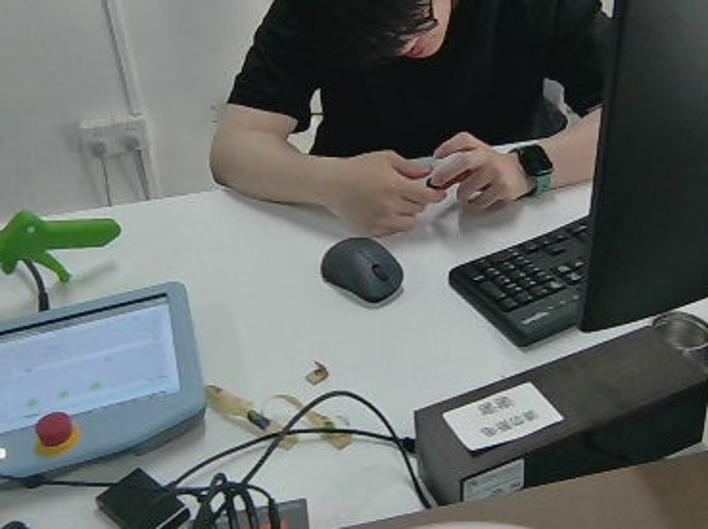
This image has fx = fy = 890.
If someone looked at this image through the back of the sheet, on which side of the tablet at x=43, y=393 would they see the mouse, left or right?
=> Left
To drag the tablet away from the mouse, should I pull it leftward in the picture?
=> Yes
